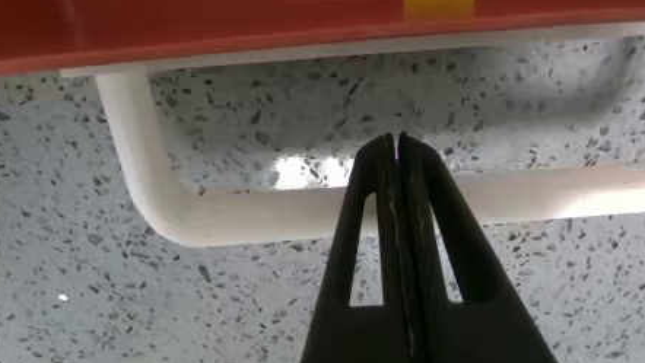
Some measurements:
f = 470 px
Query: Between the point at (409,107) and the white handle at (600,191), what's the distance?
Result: About 6.0 cm, straight-line.
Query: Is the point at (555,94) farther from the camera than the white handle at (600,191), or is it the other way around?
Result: My answer is the point at (555,94).
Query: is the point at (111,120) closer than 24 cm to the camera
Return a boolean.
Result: true
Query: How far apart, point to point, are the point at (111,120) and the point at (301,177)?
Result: Roughly 5.8 cm in a straight line.
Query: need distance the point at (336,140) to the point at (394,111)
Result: About 2.1 cm, straight-line.
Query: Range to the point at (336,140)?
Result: 15.1 cm from the camera.
